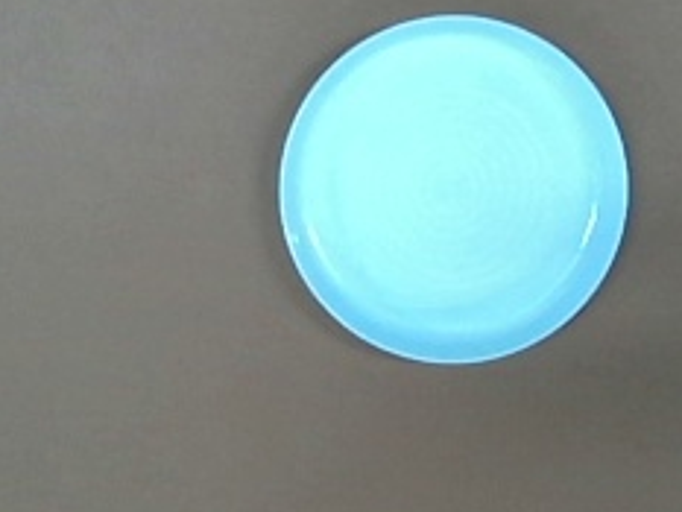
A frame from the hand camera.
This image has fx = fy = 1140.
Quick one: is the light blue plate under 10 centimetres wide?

no

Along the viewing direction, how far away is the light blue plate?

around 61.8 centimetres

